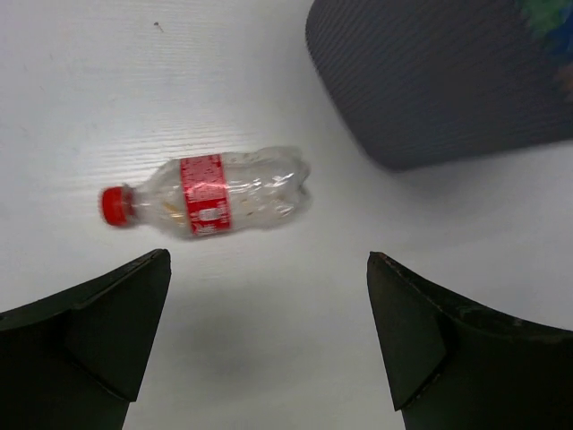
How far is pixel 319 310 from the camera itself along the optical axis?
329mm

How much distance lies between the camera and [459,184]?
1.218 ft

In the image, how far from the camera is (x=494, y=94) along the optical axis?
0.185 meters

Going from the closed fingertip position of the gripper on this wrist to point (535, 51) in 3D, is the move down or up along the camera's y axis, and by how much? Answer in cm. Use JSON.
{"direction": "up", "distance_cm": 9.0}

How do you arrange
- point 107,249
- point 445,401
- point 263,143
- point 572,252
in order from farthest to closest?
point 572,252
point 263,143
point 107,249
point 445,401

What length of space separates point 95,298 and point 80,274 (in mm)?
221

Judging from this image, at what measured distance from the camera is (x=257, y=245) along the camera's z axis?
0.317m

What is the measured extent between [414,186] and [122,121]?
281mm

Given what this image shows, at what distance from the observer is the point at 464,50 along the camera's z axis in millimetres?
183

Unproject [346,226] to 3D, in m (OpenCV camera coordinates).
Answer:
(0.064, 0.007, 0.338)

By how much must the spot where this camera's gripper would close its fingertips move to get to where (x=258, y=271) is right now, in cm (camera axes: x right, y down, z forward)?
(-1.4, 3.1, 16.7)

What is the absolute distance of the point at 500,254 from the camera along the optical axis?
0.380 metres

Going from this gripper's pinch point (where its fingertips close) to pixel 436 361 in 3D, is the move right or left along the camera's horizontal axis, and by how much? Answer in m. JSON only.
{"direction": "right", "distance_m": 0.042}

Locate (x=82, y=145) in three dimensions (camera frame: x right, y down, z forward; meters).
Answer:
(-0.161, -0.059, 0.284)

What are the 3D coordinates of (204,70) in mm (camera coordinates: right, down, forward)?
(-67, -131, 311)

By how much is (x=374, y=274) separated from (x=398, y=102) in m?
0.167

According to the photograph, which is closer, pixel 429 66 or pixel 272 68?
pixel 429 66

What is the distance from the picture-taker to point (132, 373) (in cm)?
11.4

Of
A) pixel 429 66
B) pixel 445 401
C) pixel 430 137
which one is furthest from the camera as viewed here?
pixel 430 137

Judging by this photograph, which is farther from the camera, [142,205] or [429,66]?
[142,205]

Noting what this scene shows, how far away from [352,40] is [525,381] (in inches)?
10.38

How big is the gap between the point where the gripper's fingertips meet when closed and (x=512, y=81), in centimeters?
14.9

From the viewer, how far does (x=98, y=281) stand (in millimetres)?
105

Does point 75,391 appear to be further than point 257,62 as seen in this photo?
No

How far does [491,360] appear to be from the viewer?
6.0 centimetres

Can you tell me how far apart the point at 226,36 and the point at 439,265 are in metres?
0.305

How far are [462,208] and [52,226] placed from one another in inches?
15.23
